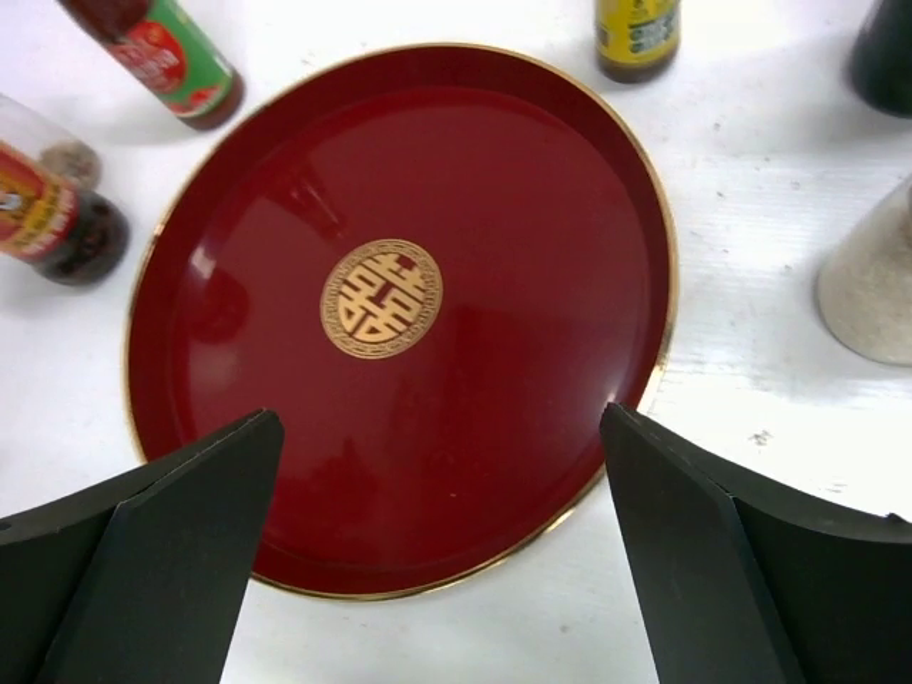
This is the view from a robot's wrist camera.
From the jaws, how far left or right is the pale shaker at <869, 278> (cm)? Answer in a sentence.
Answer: Laterally, the pale shaker at <869, 278> lies away from the gripper tips by 15.7 cm right.
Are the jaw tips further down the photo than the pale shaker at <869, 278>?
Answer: Yes.
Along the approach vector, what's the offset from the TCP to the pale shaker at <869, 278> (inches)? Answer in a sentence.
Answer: Measured along the approach axis, the fingertips are short of the pale shaker at <869, 278> by 2.7 in.
